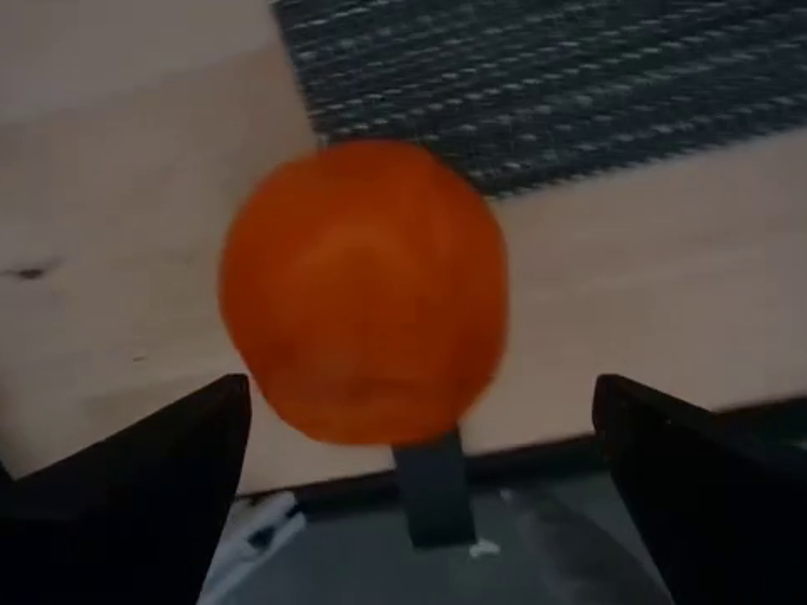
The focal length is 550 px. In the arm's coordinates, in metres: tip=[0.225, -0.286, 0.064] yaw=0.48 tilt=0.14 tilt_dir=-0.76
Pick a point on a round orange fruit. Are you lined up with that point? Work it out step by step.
Round orange fruit: at (362, 289)
Where the gripper would land: (424, 378)
Gap right in the picture ≈ -0.013 m
Gap up in the picture ≈ 0.021 m
Picture right, in the arm's axes = (cos(yaw), sin(yaw)) = (cos(0.48), sin(0.48)) = (0.887, 0.462)
Picture up, in the arm's axes = (-sin(yaw), cos(yaw)) = (-0.462, 0.887)
Move = gap right · picture right + gap up · picture up = -0.013 · (0.887, 0.462) + 0.021 · (-0.462, 0.887) = (-0.021, 0.013) m
New position = tip + move = (0.225, -0.286) + (-0.021, 0.013) = (0.204, -0.273) m
Length of the move = √((-0.021)² + 0.013²) = 0.025 m
Lined up (within 0.02 m)? 0.025 ≥ 0.02, so no
